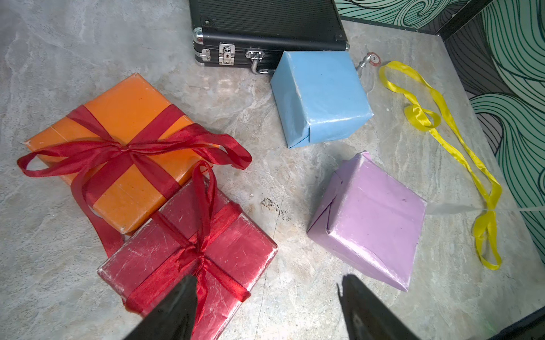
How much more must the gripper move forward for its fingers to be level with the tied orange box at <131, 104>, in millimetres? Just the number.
176
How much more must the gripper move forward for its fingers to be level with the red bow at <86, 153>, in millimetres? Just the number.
119
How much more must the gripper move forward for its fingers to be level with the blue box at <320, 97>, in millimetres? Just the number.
260
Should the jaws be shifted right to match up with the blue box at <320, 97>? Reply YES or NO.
YES.
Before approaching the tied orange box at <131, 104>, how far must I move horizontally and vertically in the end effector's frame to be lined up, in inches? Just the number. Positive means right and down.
-6.4, -2.1
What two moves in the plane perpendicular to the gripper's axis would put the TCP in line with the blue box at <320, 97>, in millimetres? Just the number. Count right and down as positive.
83, -53
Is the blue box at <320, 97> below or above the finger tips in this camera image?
Above.
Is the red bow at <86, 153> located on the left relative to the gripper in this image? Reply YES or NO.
YES.
